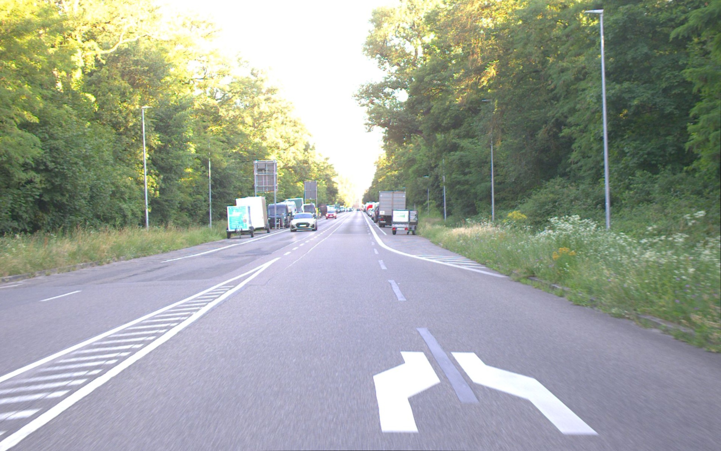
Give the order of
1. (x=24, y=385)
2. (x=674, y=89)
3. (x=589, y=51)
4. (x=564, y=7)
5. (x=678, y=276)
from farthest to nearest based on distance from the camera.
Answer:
1. (x=564, y=7)
2. (x=589, y=51)
3. (x=674, y=89)
4. (x=678, y=276)
5. (x=24, y=385)

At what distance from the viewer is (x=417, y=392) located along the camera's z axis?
1129 cm

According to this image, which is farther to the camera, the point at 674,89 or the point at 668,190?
the point at 674,89

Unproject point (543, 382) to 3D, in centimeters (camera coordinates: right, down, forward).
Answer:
(174, 151, 1210)

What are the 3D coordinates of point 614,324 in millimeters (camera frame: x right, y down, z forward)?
(3695, 1487, 18556)

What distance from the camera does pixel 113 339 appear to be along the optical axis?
631 inches

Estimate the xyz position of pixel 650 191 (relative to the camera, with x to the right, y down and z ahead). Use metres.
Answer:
(10.92, -1.11, 48.05)

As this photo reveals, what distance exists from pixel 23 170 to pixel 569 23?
3137 centimetres

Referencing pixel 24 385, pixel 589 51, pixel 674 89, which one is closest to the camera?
pixel 24 385

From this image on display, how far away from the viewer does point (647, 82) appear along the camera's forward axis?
2038 inches

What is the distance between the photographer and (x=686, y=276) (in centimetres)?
1858

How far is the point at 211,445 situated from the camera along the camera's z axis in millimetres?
8693

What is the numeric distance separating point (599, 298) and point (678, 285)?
470cm

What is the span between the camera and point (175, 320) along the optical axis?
1880 cm

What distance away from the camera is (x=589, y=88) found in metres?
62.6

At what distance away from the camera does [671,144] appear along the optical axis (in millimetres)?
49462

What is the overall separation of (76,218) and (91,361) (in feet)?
162

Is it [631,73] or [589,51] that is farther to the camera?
[589,51]

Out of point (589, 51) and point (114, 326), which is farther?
point (589, 51)

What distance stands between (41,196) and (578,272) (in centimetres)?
3367

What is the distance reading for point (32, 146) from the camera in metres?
54.2

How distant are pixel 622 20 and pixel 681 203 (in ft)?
37.7

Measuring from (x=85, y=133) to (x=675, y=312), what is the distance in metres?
42.3
